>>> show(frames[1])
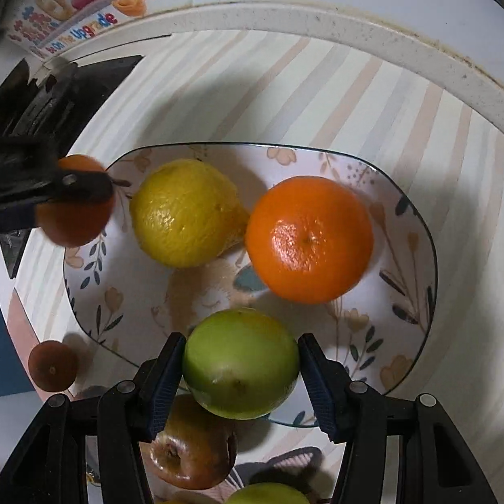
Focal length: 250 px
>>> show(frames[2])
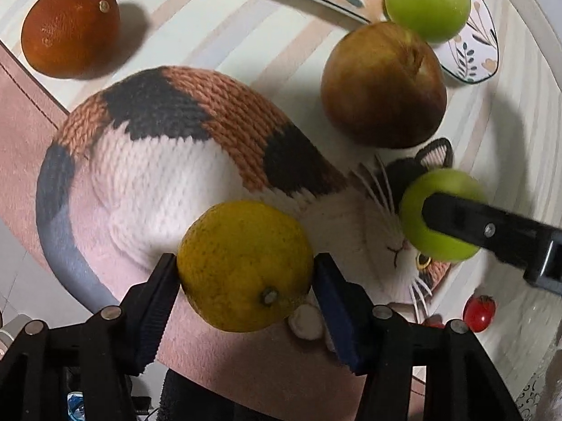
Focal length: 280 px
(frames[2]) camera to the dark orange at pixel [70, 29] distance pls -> The dark orange at pixel [70, 29] sits 3.7 inches from the camera.
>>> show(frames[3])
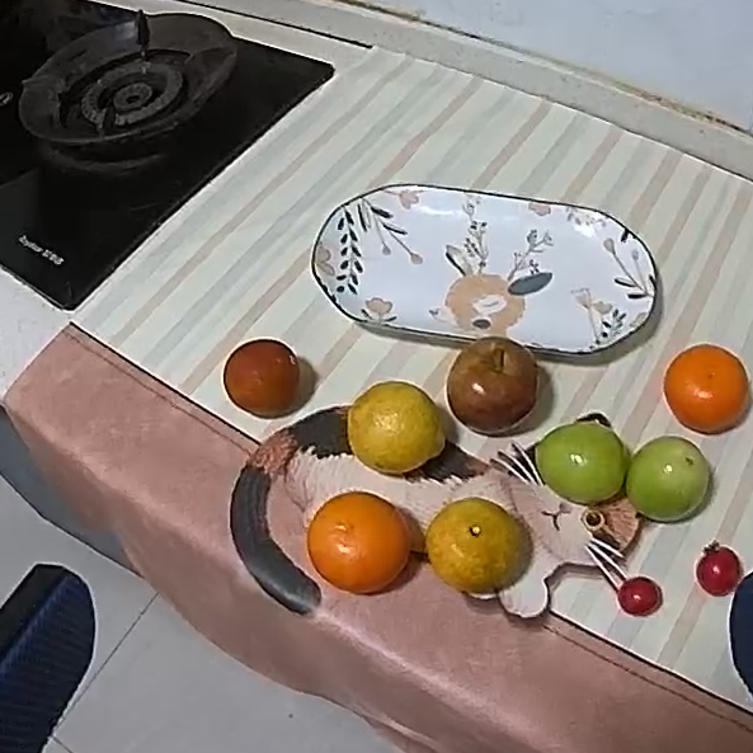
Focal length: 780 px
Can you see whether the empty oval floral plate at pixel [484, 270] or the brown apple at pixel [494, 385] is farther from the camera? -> Between the empty oval floral plate at pixel [484, 270] and the brown apple at pixel [494, 385], the object deeper in the scene is the empty oval floral plate.
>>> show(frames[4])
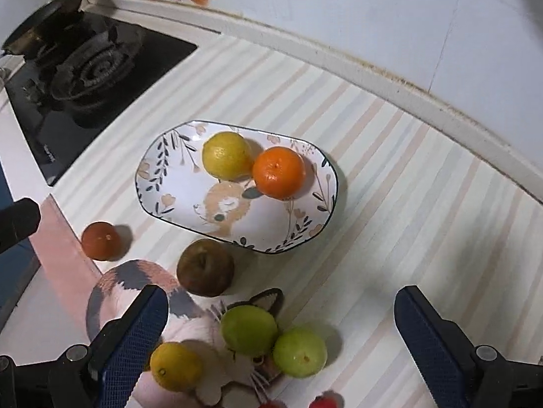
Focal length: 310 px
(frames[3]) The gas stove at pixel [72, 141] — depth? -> The z-distance from the camera to the gas stove at pixel [72, 141] is 27.8 inches.
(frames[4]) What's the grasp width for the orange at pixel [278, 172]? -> The orange at pixel [278, 172] has a width of 2.4 inches.
